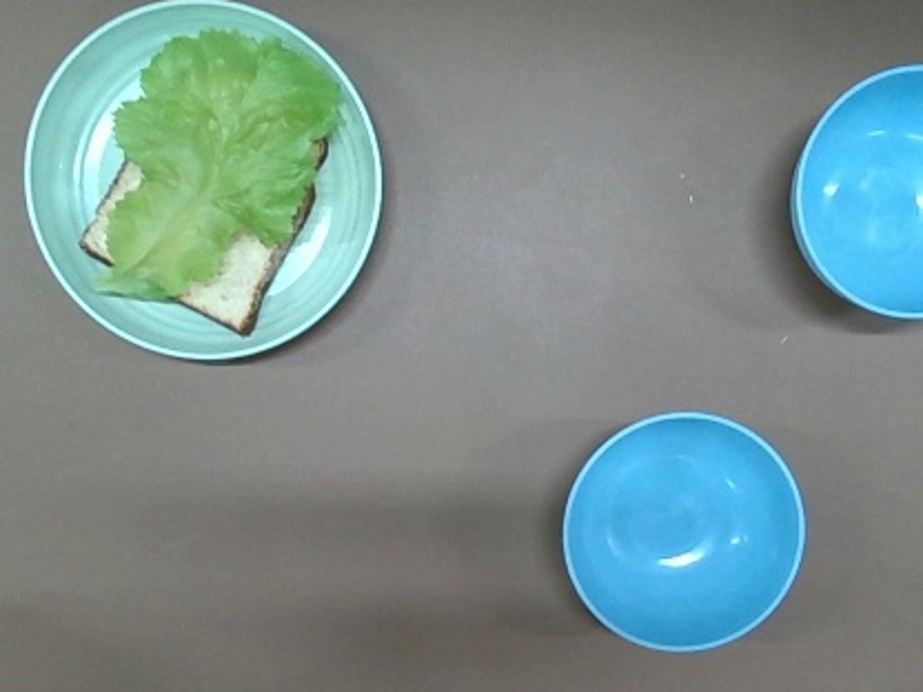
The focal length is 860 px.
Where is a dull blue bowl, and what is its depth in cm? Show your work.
Location: (684, 533)
Opposite edges: (562, 532), (806, 532)
Span in pixels = 806 − 562 = 244 px
True span ≈ 13.6 cm
Depth = focal length × true span / span in pixels = 860 × 13.6 / 244 = 47.9 cm
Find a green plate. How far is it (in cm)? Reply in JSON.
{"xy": [63, 207], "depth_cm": 49.3}
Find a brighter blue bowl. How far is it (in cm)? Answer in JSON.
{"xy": [917, 189], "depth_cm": 49.9}
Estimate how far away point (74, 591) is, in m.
0.526
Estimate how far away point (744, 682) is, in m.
0.538
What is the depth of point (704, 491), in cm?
51.0
